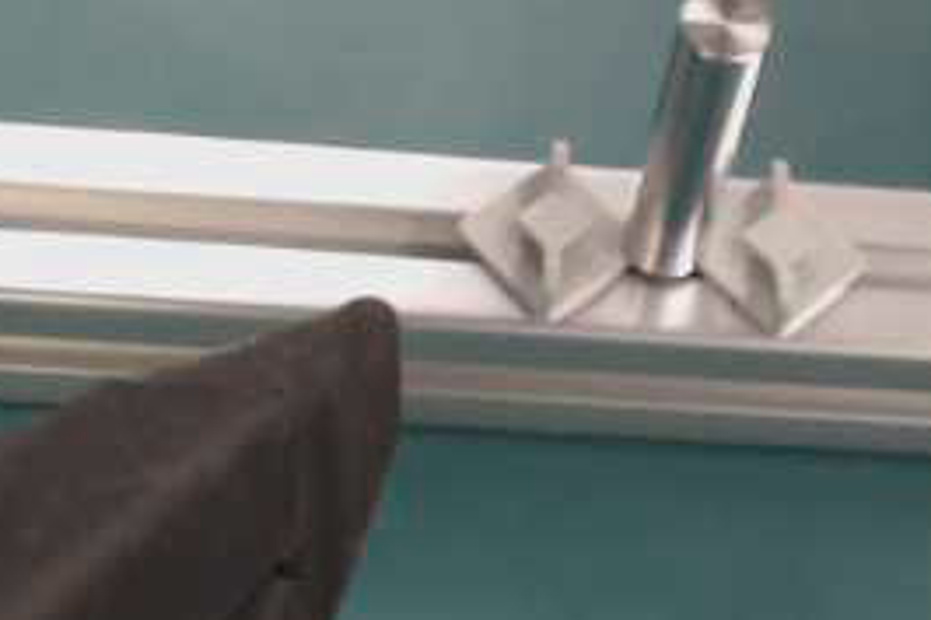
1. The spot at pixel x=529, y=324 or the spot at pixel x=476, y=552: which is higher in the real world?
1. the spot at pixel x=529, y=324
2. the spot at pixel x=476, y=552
1
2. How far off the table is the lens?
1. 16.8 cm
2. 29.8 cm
2
